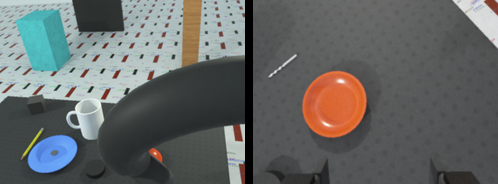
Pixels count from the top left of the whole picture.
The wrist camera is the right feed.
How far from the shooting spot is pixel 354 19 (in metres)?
0.28

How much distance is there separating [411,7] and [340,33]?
4.21 inches

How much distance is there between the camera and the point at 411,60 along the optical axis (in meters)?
0.25

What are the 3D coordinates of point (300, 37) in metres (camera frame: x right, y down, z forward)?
(-0.113, -0.082, 0.293)

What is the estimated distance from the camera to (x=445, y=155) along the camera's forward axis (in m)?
0.22

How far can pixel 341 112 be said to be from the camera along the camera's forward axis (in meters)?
0.25

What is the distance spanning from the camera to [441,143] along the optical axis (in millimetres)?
222

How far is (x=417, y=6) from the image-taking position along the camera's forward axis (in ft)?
0.89

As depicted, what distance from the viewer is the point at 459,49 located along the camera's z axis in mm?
245

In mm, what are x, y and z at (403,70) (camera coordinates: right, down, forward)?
(37, -28, 252)

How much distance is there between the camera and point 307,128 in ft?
0.84

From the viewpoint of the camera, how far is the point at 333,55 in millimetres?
276

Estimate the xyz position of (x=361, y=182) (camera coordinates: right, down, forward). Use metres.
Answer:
(-0.017, 0.108, 0.228)
